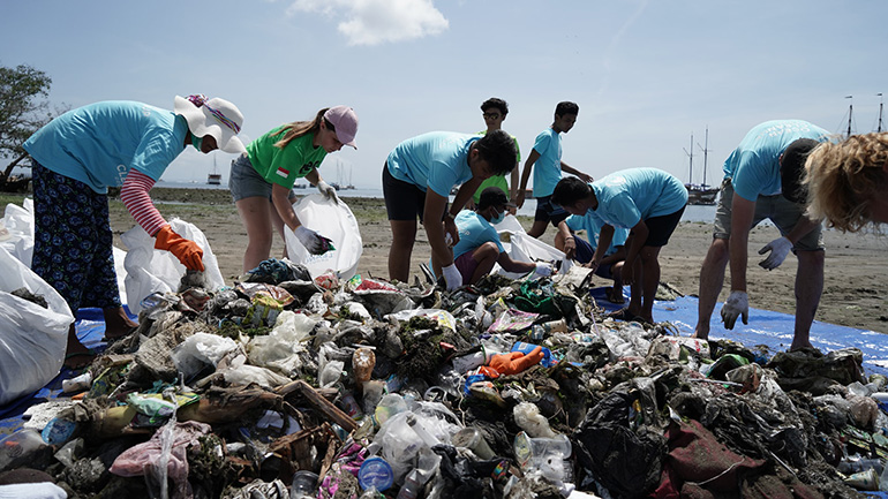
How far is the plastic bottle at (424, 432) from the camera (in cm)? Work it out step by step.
Edge pixels: (408, 416), (436, 446)
True size ≈ 14.3 cm
Apparent size = √((436 − 408)² + (446 − 416)²) = 41 px
Focal length ≈ 510 px
Distance = focal length × true size / apparent size = 510 × 14.3 / 41 = 177.9 cm
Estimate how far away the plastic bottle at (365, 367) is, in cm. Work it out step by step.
Edge pixels: (362, 346), (362, 383)
True size ≈ 15.9 cm
Apparent size = 383 − 346 = 37 px
Distance = focal length × true size / apparent size = 510 × 15.9 / 37 = 219.2 cm
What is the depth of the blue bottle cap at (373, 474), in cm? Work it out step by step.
Edge pixels: (357, 474), (393, 474)
True size ≈ 12.2 cm
Apparent size = 393 − 357 = 36 px
Distance = focal length × true size / apparent size = 510 × 12.2 / 36 = 172.8 cm
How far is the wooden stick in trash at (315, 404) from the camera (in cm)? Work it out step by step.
Edge pixels: (279, 386), (357, 428)
True size ≈ 34.3 cm
Apparent size = √((357 − 279)² + (428 − 386)²) = 89 px
Distance = focal length × true size / apparent size = 510 × 34.3 / 89 = 196.6 cm
